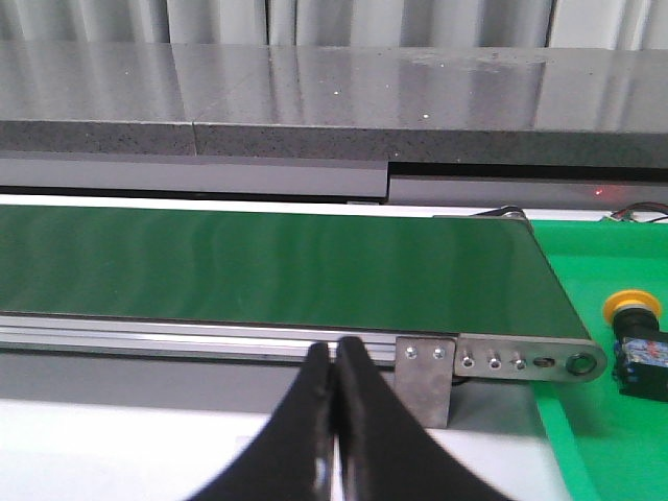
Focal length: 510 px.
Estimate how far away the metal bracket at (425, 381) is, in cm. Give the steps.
Actual size ≈ 3.2 cm
Edge pixels: (395, 380), (451, 383)
Size in the image = √((451 - 395)² + (383 - 380)²) = 56 px
Distance from the camera = focal length × actual size / size in the image = 510 × 3.2 / 56 = 29.1 cm
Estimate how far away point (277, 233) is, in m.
0.40
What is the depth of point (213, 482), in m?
0.07
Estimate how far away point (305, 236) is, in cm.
39.0
